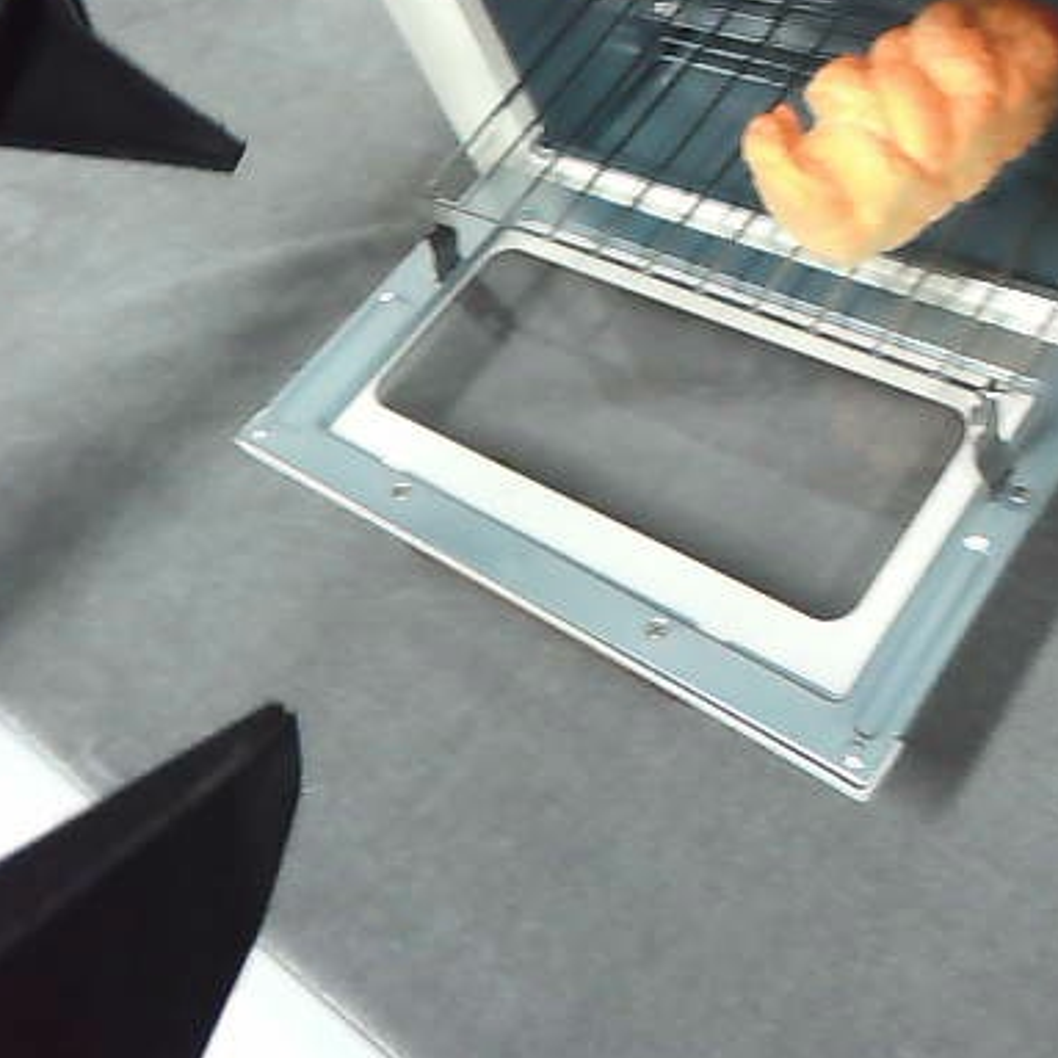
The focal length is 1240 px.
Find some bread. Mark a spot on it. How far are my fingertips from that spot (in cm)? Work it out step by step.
Where the fingertips would meet: at (708, 740), depth: about 12.3 cm
Bread: at (915, 114), depth: about 37.4 cm
Ahead = object depth - fingertip depth = 37.4 - 12.3 = 25.1 cm
Right of the fingertips: about 6.4 cm
Down from the fingertips: about -12.8 cm
Straight-line distance = sqrt(ahead^2 + right^2 + down^2) = sqrt(25.1^2 + 6.4^2 + (-12.8)^2) = 28.9 cm
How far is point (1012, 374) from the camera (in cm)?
41.9
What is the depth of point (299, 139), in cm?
66.5
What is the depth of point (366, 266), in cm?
59.5
